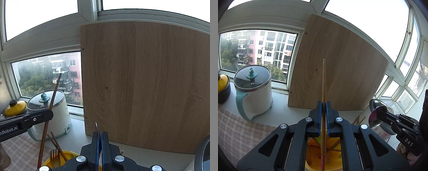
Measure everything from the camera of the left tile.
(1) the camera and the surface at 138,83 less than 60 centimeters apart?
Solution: Yes
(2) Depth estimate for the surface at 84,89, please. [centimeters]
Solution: 40.5
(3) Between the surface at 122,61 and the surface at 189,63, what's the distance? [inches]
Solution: 7.7
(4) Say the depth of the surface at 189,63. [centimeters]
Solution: 26.8
